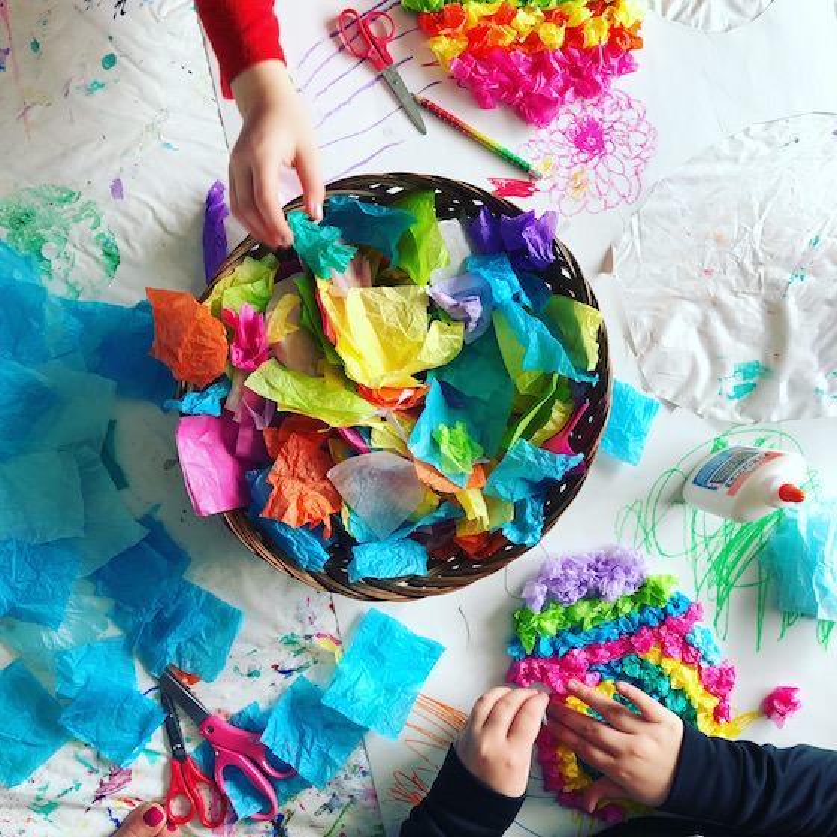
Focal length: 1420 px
Tell me how far into the scene the pair of scissors at pixel (227, 749) sits, measured from the camera.

1.26 metres

Tell me how far into the scene the wicker basket at pixel (452, 553) sits, measured from the camera.

1.25 metres

Tell me how far into the scene the crumpled tissue paper craft at pixel (618, 652) sits, measured from the camera.

1.29 metres

Tell me how far into the scene the pile of colorful tissue paper at pixel (386, 384) sits, measured from the camera.

1.22 metres

Compared to 0.3 metres, is the wicker basket at pixel (452, 553) wider? Return a boolean.

true

